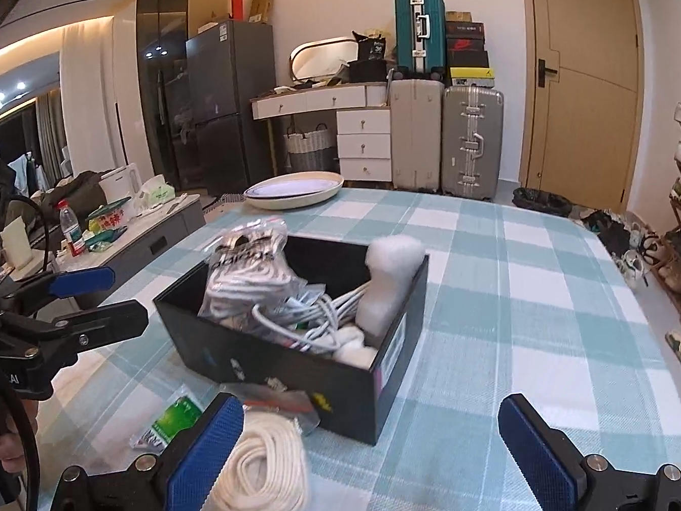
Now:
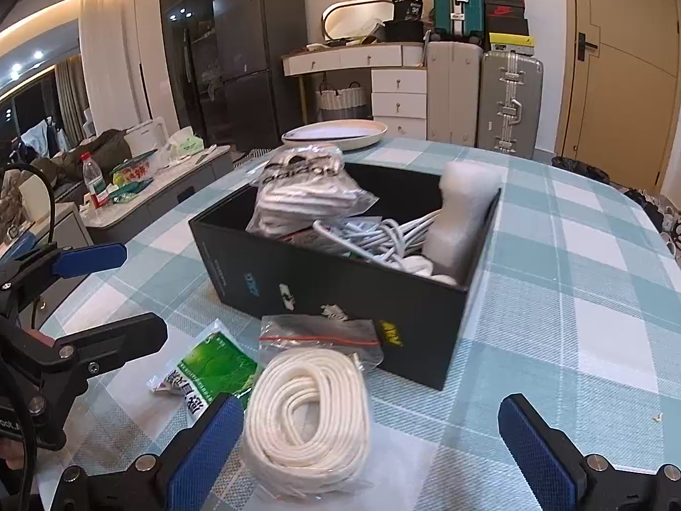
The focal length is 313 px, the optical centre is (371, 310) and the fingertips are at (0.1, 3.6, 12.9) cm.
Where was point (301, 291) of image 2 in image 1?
[248, 365]
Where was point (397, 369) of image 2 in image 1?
[335, 428]
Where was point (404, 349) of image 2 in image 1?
[335, 414]
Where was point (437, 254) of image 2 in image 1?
[367, 324]
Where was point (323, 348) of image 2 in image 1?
[269, 413]
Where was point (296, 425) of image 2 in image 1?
[249, 477]
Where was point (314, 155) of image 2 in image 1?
[258, 234]
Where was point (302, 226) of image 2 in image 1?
[244, 309]
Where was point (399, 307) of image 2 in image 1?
[324, 383]
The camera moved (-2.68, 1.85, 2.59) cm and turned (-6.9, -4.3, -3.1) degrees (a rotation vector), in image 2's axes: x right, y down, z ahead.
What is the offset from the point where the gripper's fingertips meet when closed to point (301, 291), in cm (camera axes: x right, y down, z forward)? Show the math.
Match in image 1: (248, 365)
Lens distortion: too large to triangulate
Depth ≈ 16.4 cm
Right of the camera = (x - centre x) × depth / focal length = (301 - 371) × 16.4 / 313 = -3.7 cm
Down from the camera = (y - centre y) × depth / focal length = (291 - 310) × 16.4 / 313 = -1.0 cm
Offset = (right, down, depth) - fingertips = (-3.7, -1.0, 16.4) - (0.1, 3.6, 12.9) = (-3.8, -4.6, 3.5) cm
Between the fingers? no
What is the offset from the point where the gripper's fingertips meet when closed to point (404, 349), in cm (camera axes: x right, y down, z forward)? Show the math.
Match in image 1: (335, 414)
Lens distortion: small
Corrected for the turn = (335, 414) rotated by (6.9, 4.3, 3.1) degrees = (355, 372)
Disparity in x = 355 - 404 = -49 px
Pixels from centre = 355 - 371 = -16 px
Depth = (focal length × move right - pixels from centre × move ahead) / disparity = (313 × (-2.68) - (-16) × 2.59) / (-49) = (-838.84 - (-41.44)) / (-49) = -797.4 / (-49) = 16.3 cm
Right of the camera = (x - centre x) × depth / focal length = (404 - 371) × 16.3 / 313 = 1.7 cm
Down from the camera = (y - centre y) × depth / focal length = (349 - 310) × 16.3 / 313 = 2.0 cm
Offset = (right, down, depth) - fingertips = (1.7, 2.0, 16.3) - (0.1, 3.6, 12.9) = (1.6, -1.6, 3.4) cm
Between the fingers? no
